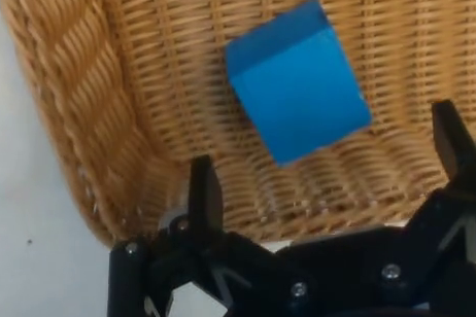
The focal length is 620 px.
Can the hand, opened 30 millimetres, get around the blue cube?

Nope.

